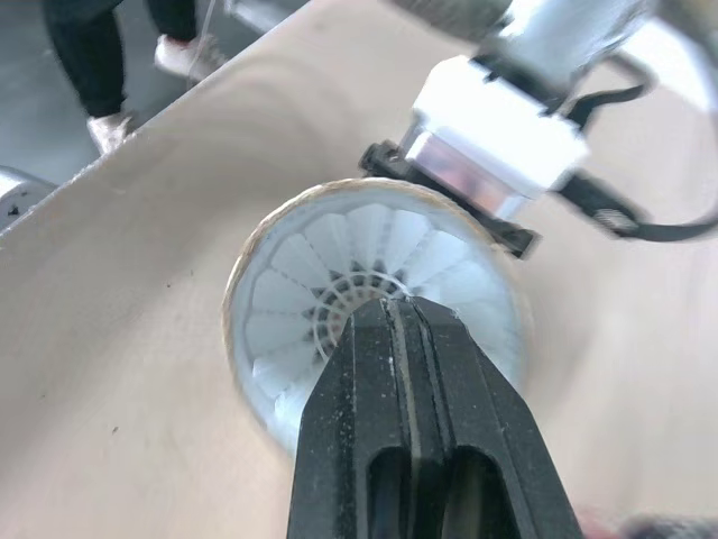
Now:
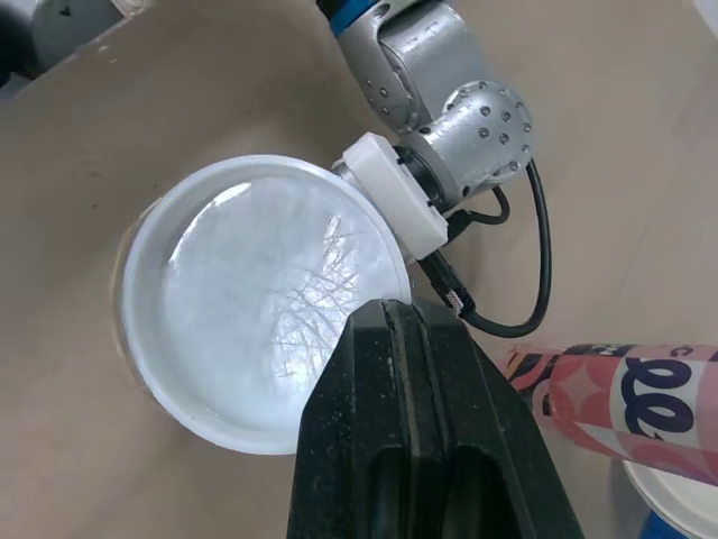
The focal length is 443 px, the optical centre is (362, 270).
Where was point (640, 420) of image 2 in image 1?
out of view
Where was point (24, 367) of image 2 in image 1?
out of view
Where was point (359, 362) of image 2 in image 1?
on the gripper
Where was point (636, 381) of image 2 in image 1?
out of view
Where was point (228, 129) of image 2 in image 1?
[119, 344]
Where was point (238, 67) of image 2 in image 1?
[130, 270]
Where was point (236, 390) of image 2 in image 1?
out of view
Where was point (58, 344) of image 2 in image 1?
out of view
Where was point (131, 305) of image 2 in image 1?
moved
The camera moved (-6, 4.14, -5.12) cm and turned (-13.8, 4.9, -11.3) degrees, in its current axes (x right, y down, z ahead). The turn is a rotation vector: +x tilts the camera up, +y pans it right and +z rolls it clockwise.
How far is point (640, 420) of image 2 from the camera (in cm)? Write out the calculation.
Match in image 1: out of view, so can't triangulate
Depth by eye: about 22.2 cm
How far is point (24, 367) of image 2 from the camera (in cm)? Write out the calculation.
Match in image 1: out of view, so can't triangulate
Depth by eye: about 20.4 cm
